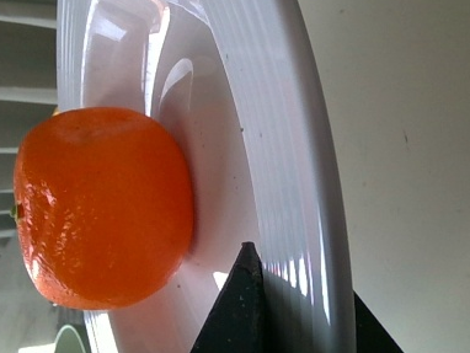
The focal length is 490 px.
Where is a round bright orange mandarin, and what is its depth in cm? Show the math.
Pixel: (102, 185)
Edges: (94, 108), (114, 307)
Size in the image = √((114 - 94)² + (307 - 108)²) = 200 px
True size ≈ 6.5 cm
Depth = focal length × true size / size in the image = 490 × 6.5 / 200 = 15.9 cm
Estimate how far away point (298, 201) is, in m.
0.066
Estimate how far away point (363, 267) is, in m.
0.198
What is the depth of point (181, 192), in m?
0.161
